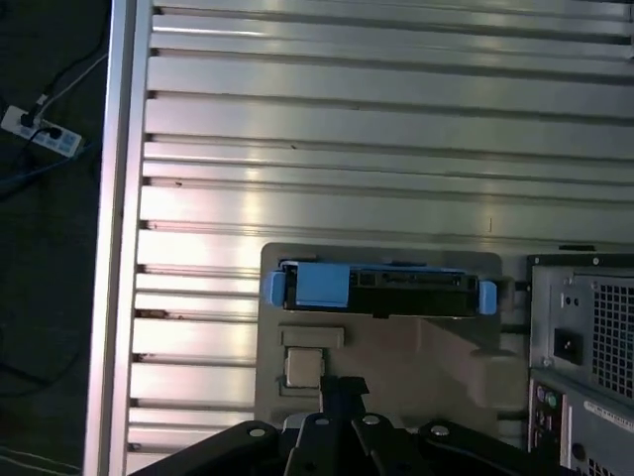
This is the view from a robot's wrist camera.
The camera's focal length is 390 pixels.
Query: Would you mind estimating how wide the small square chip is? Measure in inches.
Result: 1.3 inches
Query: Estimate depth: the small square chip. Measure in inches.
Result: 13.2 inches
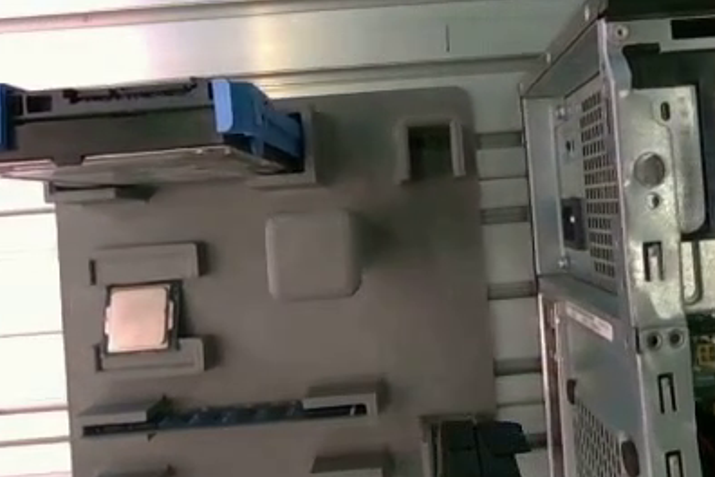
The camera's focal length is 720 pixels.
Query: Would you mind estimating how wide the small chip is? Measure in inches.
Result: 1.3 inches
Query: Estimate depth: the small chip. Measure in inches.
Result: 13.9 inches
